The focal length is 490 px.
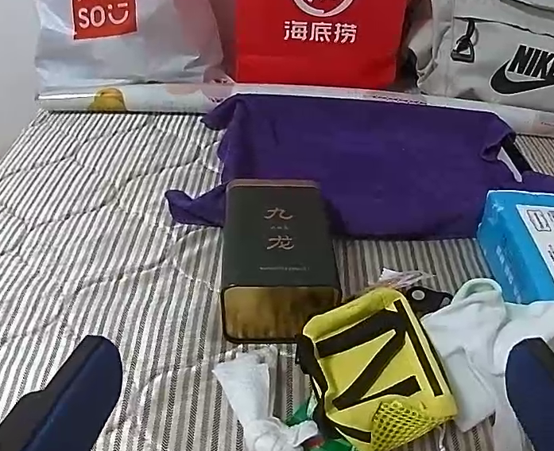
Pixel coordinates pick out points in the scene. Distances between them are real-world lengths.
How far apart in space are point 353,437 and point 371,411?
0.021 m

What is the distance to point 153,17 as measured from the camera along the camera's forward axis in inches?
21.04

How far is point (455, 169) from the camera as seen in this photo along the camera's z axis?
531 millimetres

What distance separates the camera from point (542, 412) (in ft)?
0.286

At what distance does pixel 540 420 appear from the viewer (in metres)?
0.088

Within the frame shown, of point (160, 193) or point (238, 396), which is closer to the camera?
point (238, 396)

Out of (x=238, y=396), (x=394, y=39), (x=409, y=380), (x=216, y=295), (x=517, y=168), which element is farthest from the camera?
(x=394, y=39)

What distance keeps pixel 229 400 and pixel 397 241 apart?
22.3cm

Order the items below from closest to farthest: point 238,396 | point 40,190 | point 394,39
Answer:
point 238,396, point 40,190, point 394,39

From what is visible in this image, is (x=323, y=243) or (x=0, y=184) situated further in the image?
(x=0, y=184)

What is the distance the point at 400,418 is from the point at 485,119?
17.97 inches

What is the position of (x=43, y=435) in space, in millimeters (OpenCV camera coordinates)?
(-43, 38, 76)

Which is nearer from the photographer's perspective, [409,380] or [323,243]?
[409,380]

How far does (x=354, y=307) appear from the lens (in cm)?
30.3

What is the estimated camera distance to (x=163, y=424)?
0.298m

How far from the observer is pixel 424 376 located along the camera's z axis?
26.5 centimetres

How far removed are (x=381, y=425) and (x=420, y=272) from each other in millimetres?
189

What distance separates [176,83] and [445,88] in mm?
365

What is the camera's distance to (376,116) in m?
0.579

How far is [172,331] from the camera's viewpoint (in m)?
0.355

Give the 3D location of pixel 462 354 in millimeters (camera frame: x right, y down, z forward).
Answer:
(114, 82, 283)

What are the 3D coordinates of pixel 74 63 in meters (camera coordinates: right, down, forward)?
(-0.266, -0.206, 0.571)

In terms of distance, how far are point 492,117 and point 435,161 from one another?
0.392 feet
